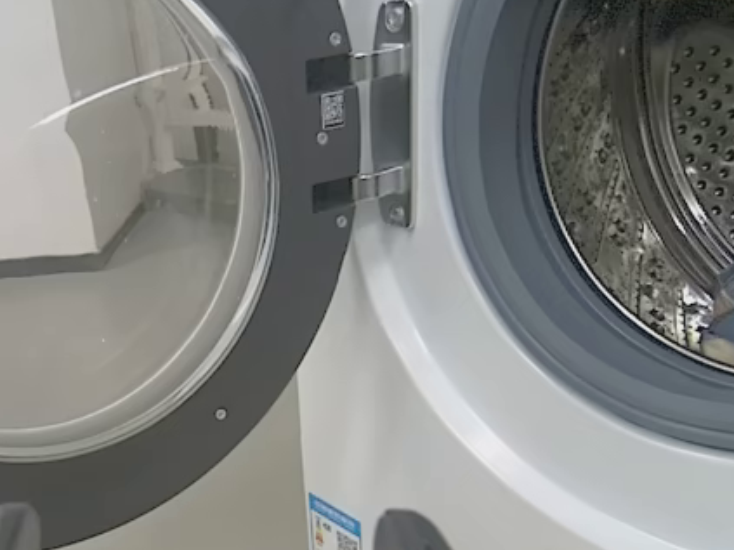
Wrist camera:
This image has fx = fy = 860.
Query: Depth to the point at (658, 0), please.
Result: about 0.696 m
Query: From the camera's point of view, how much farther is the point at (639, 54) than the point at (384, 30)?
Result: about 0.197 m
Query: Tell me how far into the scene the point at (604, 333) sits, measured from the camera.
Result: about 0.532 m
Query: At what distance from the camera does the point at (528, 200) appear?
Result: about 0.554 m
Query: How far from the point at (460, 439) is the point at (604, 333)?
Result: about 0.105 m
Query: Is the point at (460, 439) less than 0.2 m away from where the picture was taken? (Y/N)
Result: N
Query: How far do you reckon the point at (629, 314) is from the point at (528, 200)?
Result: about 0.091 m
